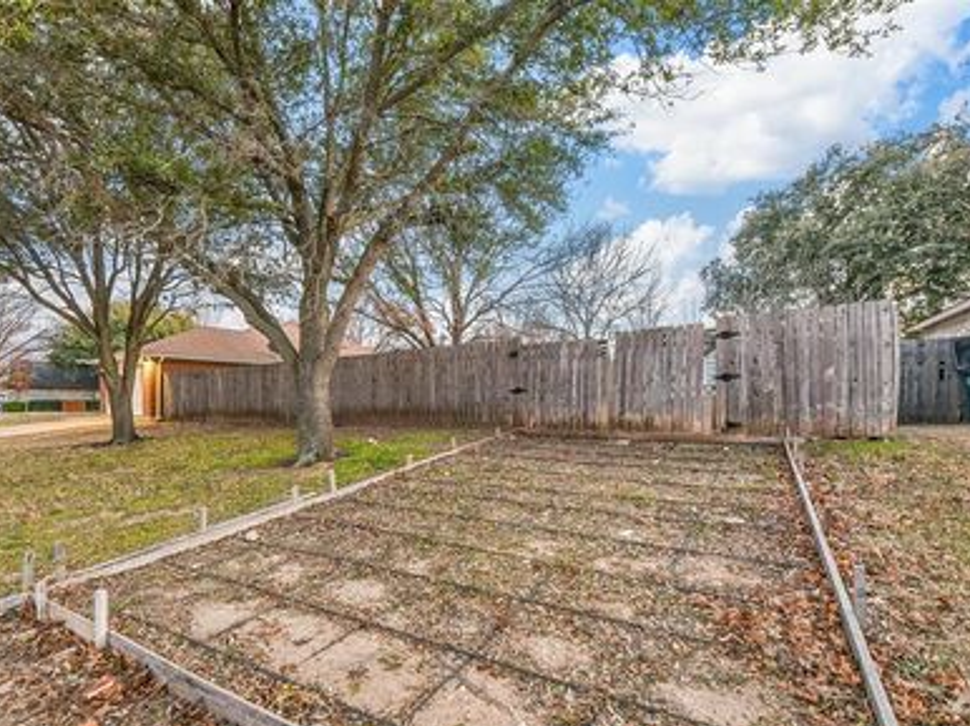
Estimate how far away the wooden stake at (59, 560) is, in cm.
327.3
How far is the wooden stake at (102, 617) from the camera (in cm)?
256.6
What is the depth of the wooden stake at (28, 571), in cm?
309.8
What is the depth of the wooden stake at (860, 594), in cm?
231.4
